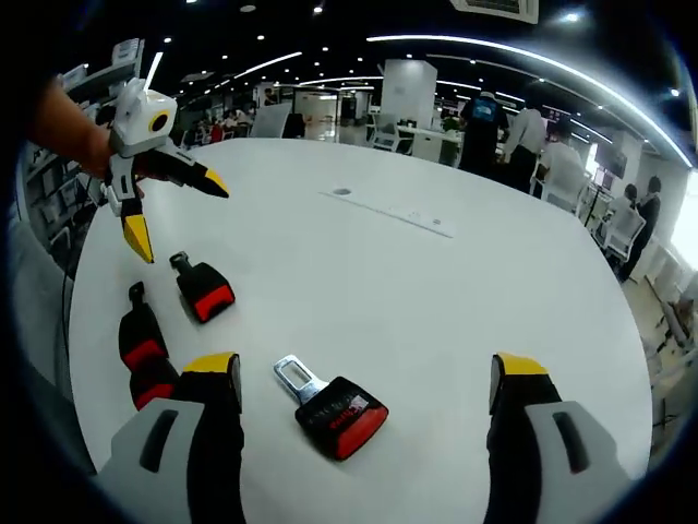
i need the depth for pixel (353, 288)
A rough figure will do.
10 in
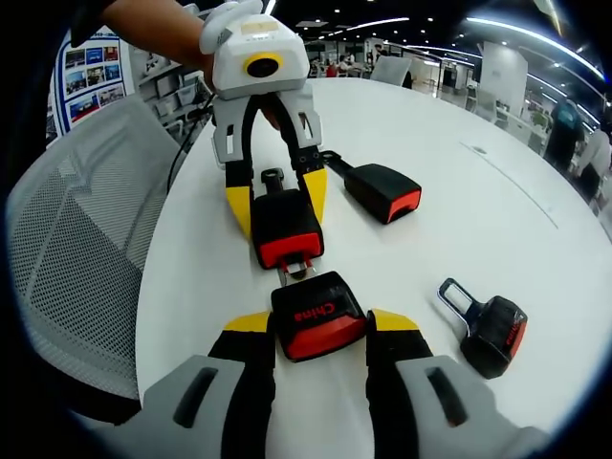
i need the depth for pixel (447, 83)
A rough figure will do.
142 in
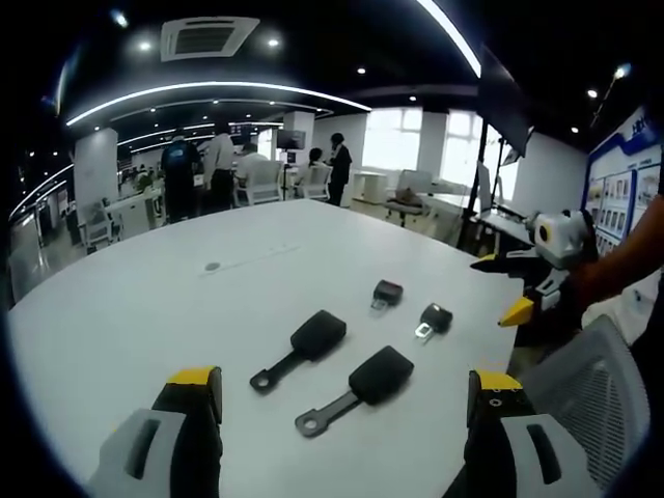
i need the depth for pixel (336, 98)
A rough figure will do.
155 in
